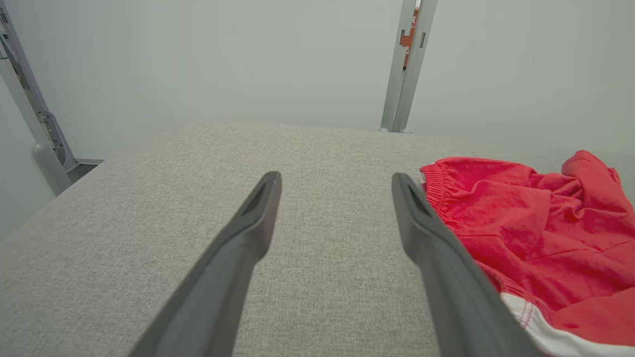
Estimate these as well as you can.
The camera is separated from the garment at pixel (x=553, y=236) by 22.3 centimeters.
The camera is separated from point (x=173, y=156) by 36.0 centimeters.
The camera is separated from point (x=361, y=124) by 76.6 centimeters.
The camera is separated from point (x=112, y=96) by 74.8 centimeters.
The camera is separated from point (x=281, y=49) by 66.1 centimeters.
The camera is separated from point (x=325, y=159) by 35.1 centimeters.
